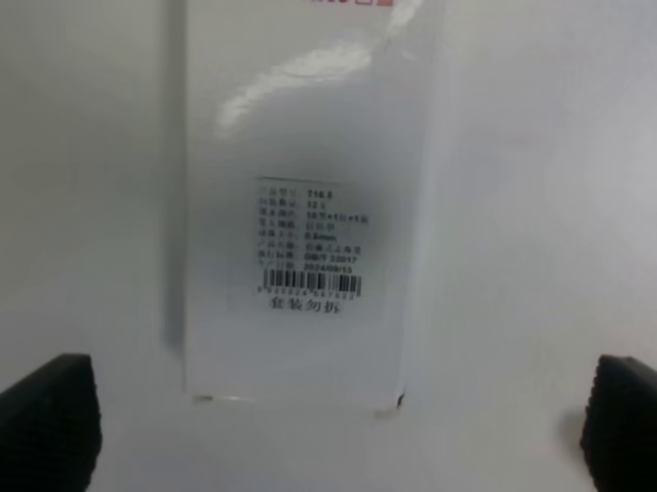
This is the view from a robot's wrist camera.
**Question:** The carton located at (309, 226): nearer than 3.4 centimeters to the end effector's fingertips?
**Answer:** No

